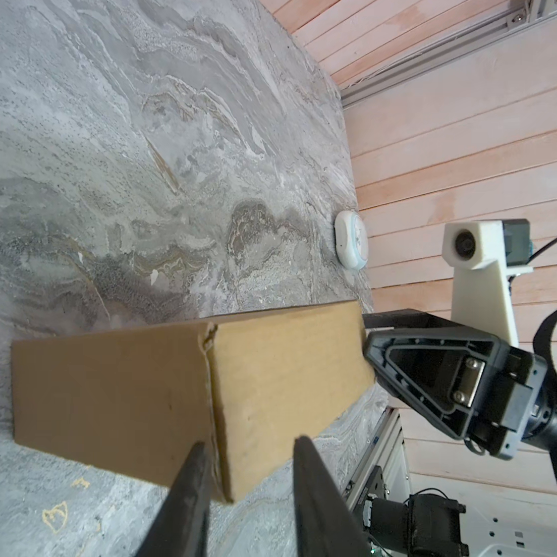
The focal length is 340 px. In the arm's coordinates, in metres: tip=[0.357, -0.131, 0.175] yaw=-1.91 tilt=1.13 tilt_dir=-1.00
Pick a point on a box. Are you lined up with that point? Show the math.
Box: at (242, 381)
Spot straight below the gripper: (134, 444)
Offset right in the image ≈ 0.011 m
Offset up in the image ≈ 0.020 m
Image right, in the arm's axes = (cos(yaw), sin(yaw)) = (cos(-1.91), sin(-1.91)) = (-0.333, -0.943)
Image up, in the arm's axes = (-sin(yaw), cos(yaw)) = (0.943, -0.333)
Move = offset right × image right + offset up × image up = 0.011 × (-0.333, -0.943) + 0.020 × (0.943, -0.333) = (0.015, -0.017) m
Target = tip + move = (0.357, -0.131) + (0.015, -0.017) = (0.372, -0.148) m
Length of the move = √(0.015² + (-0.017)²) = 0.023 m
Lined up (within 0.02 m)? 0.023 ≥ 0.02, so no
